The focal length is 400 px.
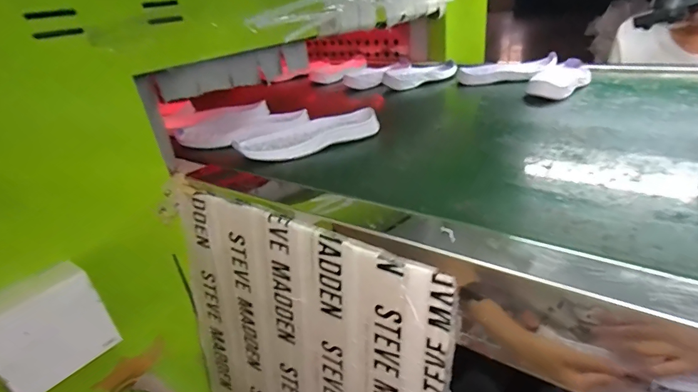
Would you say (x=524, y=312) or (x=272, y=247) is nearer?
(x=272, y=247)

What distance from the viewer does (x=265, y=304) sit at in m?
0.431

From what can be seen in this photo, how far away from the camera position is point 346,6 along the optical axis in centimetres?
66.0

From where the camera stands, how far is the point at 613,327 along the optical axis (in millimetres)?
478

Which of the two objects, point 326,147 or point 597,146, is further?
point 326,147

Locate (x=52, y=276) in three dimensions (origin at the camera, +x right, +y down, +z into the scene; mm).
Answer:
(-270, 74, 378)

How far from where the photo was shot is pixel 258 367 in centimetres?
47.6

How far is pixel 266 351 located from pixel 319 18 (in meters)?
0.473

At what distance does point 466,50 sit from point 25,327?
3.541 feet

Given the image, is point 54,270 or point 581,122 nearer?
point 54,270

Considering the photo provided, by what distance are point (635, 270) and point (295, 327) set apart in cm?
30.6

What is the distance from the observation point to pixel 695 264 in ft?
0.818

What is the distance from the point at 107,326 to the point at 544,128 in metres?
0.548

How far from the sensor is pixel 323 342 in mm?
391

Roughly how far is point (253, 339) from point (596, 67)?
0.771 m

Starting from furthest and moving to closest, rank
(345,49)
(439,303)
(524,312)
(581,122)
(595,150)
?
(345,49), (524,312), (581,122), (595,150), (439,303)

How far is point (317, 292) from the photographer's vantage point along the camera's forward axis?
0.374 meters

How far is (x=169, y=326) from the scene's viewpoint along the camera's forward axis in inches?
21.29

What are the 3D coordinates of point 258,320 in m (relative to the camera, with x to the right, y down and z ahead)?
(-0.101, 0.141, 0.450)

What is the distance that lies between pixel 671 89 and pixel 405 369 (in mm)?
632

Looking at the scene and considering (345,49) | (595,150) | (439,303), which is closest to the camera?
(439,303)

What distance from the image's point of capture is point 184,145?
614mm

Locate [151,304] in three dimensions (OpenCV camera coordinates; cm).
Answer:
(-24.5, 13.7, 50.8)
